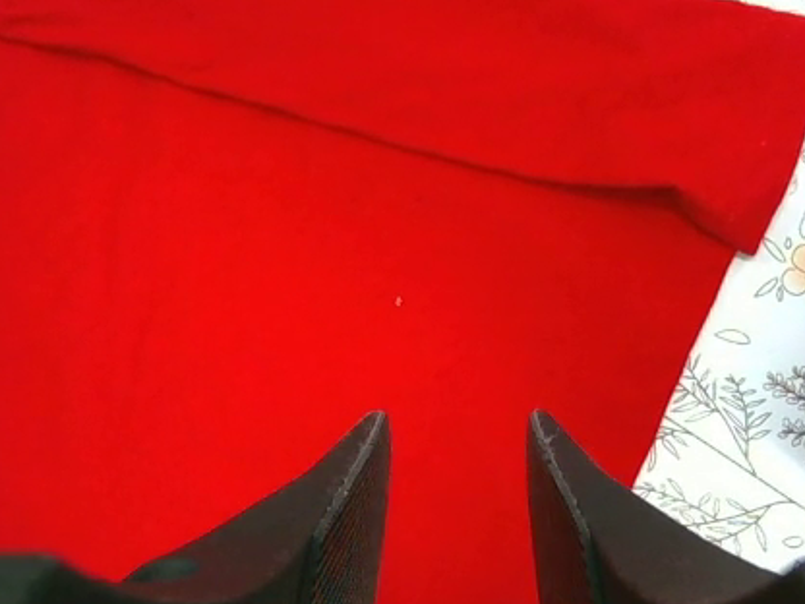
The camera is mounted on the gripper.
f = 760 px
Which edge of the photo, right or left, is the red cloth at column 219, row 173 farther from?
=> right
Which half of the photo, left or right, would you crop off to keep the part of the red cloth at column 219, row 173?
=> right
